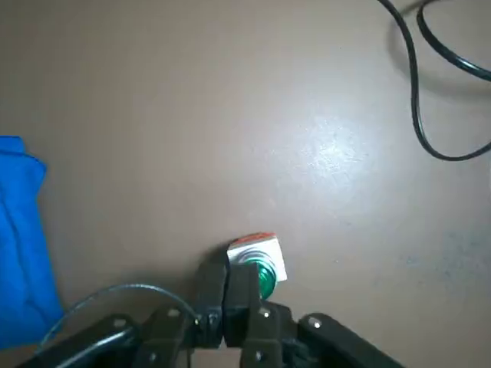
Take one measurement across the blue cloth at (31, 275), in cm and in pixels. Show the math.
Real size: about 15.7 cm
Opposite edges: (31, 156), (31, 343)
Apparent size = 343 - 156 = 187 px
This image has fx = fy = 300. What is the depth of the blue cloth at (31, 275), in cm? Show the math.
Distance from the camera = focal length * real size / apparent size = 300 * 15.7 / 187 = 25.2 cm
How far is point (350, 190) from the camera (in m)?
0.249
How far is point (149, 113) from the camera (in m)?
0.251
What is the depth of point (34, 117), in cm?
25.6
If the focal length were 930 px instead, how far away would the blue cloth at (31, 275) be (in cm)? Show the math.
Distance from the camera = focal length * real size / apparent size = 930 * 15.7 / 187 = 78.1 cm
